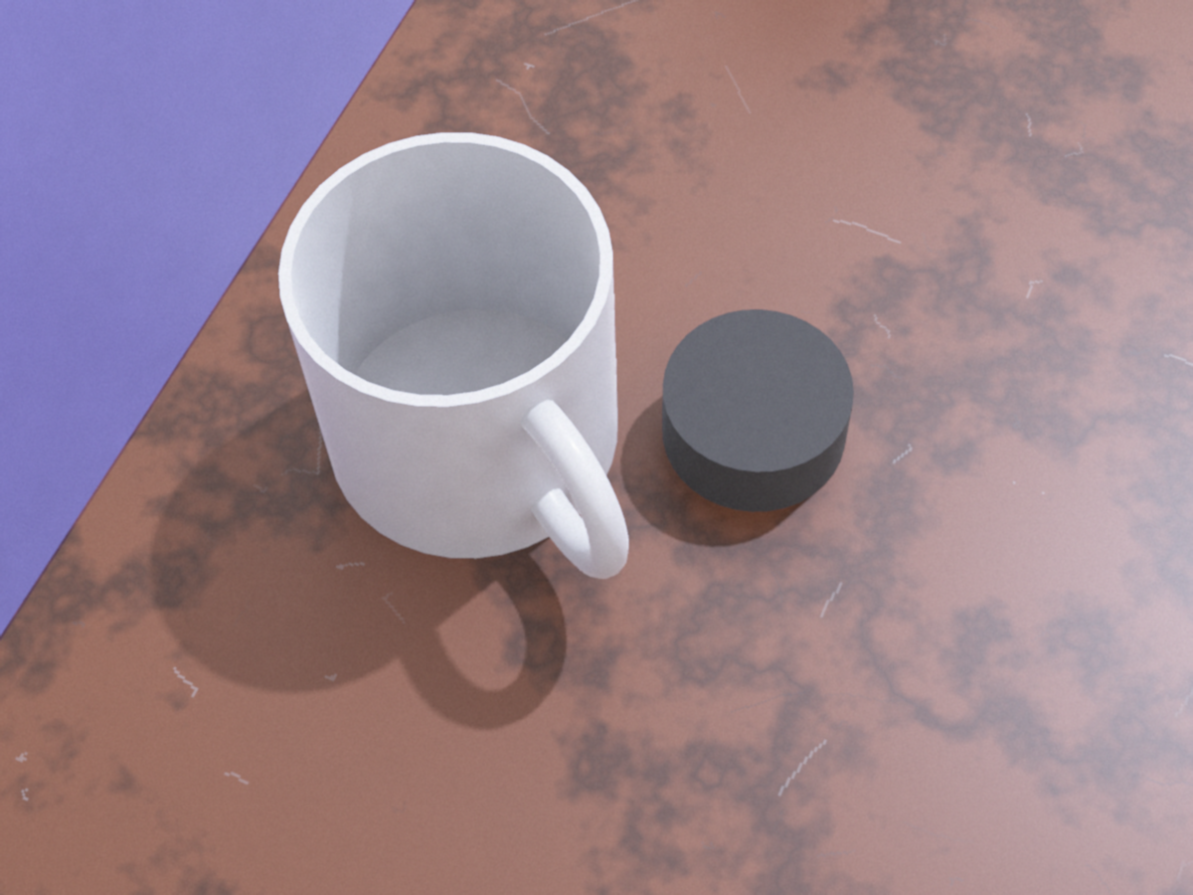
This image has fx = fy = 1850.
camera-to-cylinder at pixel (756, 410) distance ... 20.3 in.
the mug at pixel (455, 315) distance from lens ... 21.9 in.
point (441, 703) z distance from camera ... 19.6 in.
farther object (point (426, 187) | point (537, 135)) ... Point (537, 135).
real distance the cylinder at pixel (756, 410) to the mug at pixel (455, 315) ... 4.0 in.
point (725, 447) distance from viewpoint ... 20.0 in.
